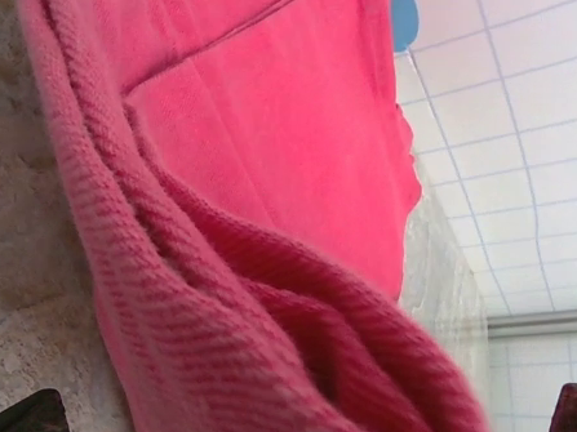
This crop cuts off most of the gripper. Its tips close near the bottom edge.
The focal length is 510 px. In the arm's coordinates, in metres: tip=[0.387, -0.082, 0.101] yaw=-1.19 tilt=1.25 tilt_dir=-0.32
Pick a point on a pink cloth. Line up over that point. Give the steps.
Pink cloth: pixel (221, 115)
Spot straight below the gripper: (246, 416)
Offset right in the image: about 0.070 m (as if seen from straight overhead; perspective puts the point's pixel left of the landing spot)
Offset up in the image: about 0.134 m
Image right, in the arm's axes = (cos(yaw), sin(yaw)) = (cos(-1.19), sin(-1.19)) = (0.372, -0.928)
Image up, in the arm's axes = (-sin(yaw), cos(yaw)) = (0.928, 0.372)
Move = offset right * image right + offset up * image up = 0.070 * (0.372, -0.928) + 0.134 * (0.928, 0.372) = (0.150, -0.015) m
Goal = tip + move = (0.387, -0.082) + (0.150, -0.015) = (0.537, -0.097) m
Distance to move = sqrt(0.150^2 + (-0.015)^2) = 0.151 m
Lined up already (within 0.02 m)? 0.151 >= 0.02, so no
